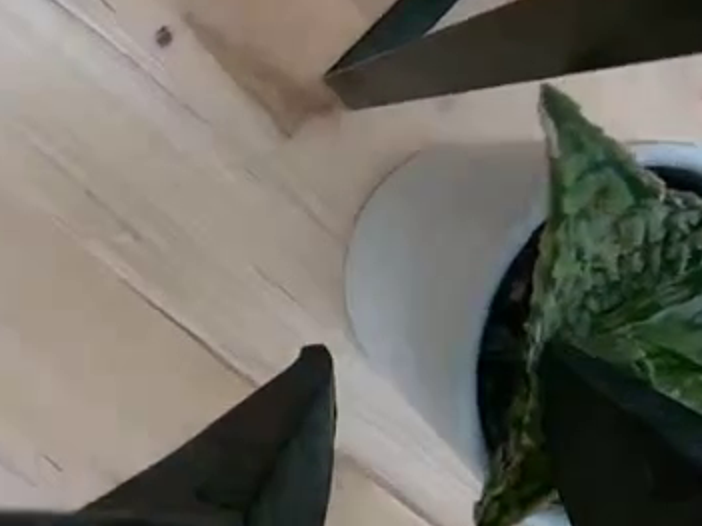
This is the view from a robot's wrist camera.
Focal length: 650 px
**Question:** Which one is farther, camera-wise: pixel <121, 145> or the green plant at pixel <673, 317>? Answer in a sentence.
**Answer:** Ranking pixel <121, 145> and the green plant at pixel <673, 317> by depth, the farther comes out as pixel <121, 145>.

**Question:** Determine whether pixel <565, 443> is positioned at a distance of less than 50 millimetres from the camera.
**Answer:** No

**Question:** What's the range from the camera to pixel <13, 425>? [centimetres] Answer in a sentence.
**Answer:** Measured from the camera, pixel <13, 425> is 15.5 centimetres away.

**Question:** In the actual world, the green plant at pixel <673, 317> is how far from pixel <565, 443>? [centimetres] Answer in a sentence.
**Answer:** The Euclidean distance from the green plant at pixel <673, 317> to pixel <565, 443> measures 3.1 centimetres.

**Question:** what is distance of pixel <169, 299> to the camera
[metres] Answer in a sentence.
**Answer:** Relative to the camera, pixel <169, 299> sits at a depth of 0.160 metres.

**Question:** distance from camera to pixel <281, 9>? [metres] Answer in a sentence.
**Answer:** The z-distance from the camera to pixel <281, 9> is 0.155 metres.

